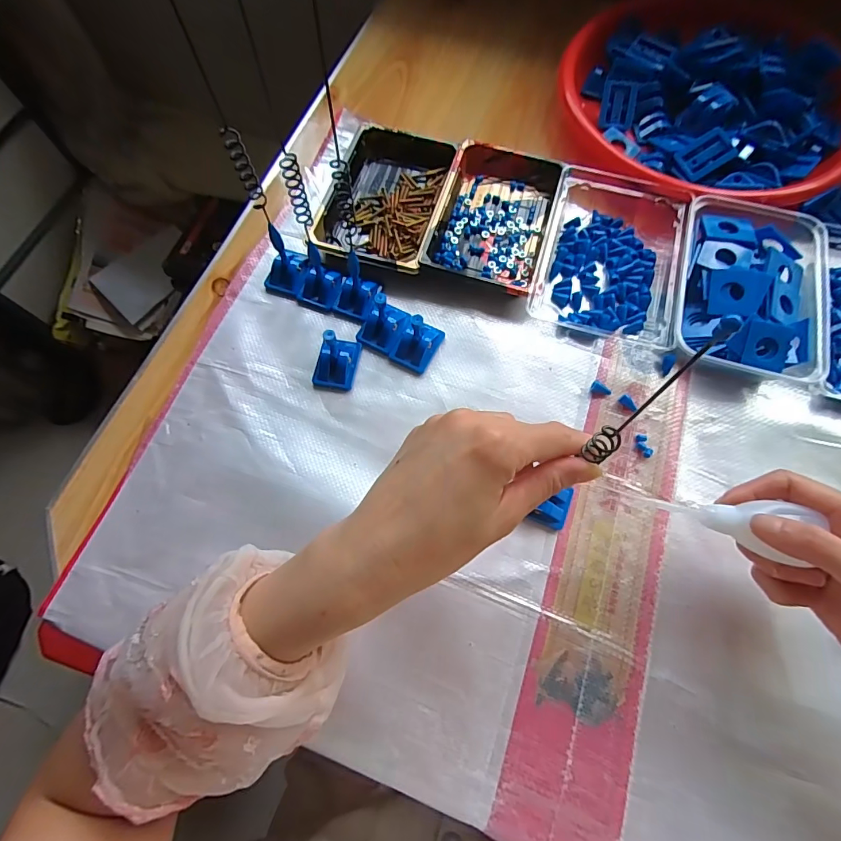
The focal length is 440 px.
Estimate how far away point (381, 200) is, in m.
0.407
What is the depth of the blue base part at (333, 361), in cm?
35.7
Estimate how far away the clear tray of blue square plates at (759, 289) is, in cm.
36.9
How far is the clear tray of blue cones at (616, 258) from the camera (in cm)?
39.2
